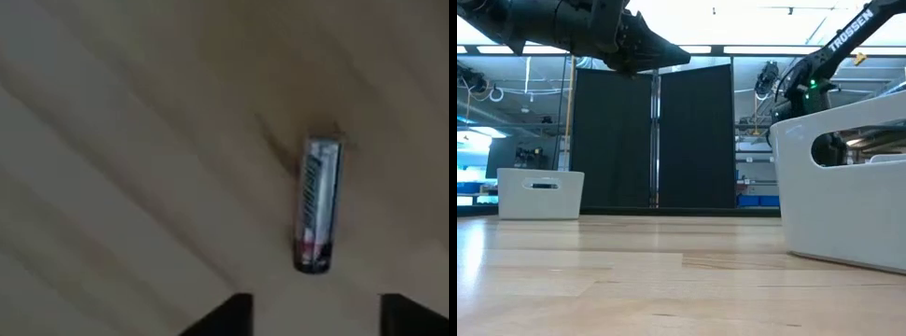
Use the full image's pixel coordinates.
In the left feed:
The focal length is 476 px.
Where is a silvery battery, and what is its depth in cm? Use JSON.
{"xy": [318, 203], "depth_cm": 16.7}
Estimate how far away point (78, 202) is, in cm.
17.1
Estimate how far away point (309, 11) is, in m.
0.146
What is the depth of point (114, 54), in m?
0.149
